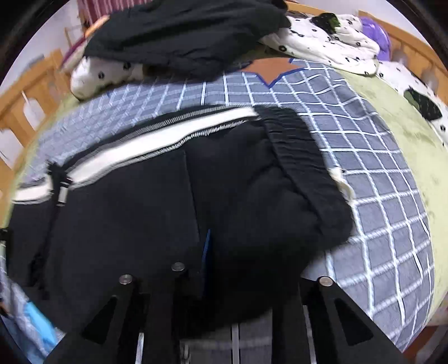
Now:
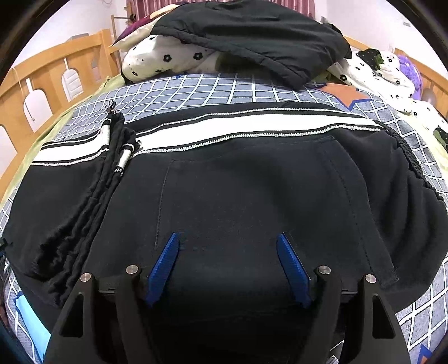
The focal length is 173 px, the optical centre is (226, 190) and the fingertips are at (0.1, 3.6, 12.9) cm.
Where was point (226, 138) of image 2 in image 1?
[108, 171]
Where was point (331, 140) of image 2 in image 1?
[181, 155]
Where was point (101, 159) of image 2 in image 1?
[50, 198]
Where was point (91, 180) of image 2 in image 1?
[47, 214]
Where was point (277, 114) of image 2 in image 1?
[146, 136]
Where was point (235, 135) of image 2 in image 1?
[113, 167]
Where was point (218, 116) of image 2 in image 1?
[106, 147]
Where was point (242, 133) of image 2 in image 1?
[116, 164]
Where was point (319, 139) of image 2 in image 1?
[172, 155]
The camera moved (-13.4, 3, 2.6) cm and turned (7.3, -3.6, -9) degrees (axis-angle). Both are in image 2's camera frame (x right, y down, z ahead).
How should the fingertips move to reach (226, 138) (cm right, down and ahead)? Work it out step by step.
Match in image 1: (108, 171)
Lens distortion: too large to triangulate
Depth: about 16.3 cm
Right of the camera: about -0.1 cm
Down from the camera: about -5.1 cm
Offset = (right, down, depth) - fingertips = (-0.1, -5.1, 16.3) - (0.1, 3.6, 12.9) = (-0.2, -8.7, 3.4) cm
Is that point where the fingertips would close? no
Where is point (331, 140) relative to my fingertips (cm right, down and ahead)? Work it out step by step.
Match in image 1: (181, 155)
Lens distortion: too large to triangulate
Depth: about 14.3 cm
Right of the camera: about 10.3 cm
Down from the camera: about -4.9 cm
Offset = (right, down, depth) - fingertips = (10.3, -4.9, 14.3) - (0.1, 3.6, 12.9) = (10.2, -8.5, 1.4) cm
Is that point where the fingertips would close? no
